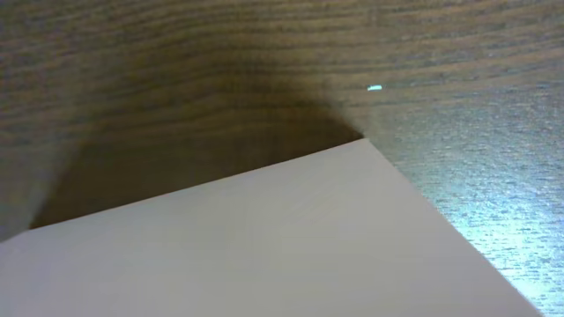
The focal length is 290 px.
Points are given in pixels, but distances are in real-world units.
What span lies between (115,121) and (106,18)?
4.4 cm

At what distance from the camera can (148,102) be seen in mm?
129

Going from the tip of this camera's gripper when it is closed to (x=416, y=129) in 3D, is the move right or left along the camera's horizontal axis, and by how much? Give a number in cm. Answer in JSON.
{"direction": "right", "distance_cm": 5.8}

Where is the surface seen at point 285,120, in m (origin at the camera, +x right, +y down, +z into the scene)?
(0.003, -0.016, 0.125)

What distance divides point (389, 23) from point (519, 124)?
6.8 centimetres

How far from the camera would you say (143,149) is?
13.5 centimetres

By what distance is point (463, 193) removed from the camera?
0.126 meters

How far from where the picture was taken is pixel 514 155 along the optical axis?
4.71 inches

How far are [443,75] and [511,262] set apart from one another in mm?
94

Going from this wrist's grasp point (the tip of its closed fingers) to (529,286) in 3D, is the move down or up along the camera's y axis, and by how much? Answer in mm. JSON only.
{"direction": "down", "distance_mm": 26}

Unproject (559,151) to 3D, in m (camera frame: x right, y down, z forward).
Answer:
(0.116, -0.002, 0.118)

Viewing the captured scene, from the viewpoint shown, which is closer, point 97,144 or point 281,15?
point 281,15

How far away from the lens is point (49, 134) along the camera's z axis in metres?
0.138

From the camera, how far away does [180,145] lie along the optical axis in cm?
13.3

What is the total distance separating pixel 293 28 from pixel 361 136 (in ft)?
0.175

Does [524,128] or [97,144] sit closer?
[524,128]

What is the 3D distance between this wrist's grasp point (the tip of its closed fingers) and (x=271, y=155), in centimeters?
5.0

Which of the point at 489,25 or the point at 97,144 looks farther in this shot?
the point at 97,144

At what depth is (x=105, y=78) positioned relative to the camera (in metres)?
0.128

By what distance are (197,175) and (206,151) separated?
1.3 centimetres

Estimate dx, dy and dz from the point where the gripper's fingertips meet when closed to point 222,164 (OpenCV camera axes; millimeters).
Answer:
(-26, -32, 38)

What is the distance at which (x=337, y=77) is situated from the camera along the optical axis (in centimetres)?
11.8

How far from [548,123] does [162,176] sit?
169mm

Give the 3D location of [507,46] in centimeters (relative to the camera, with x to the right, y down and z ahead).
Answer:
(8.8, -4.3, 10.9)

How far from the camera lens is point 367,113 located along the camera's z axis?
12.1 cm
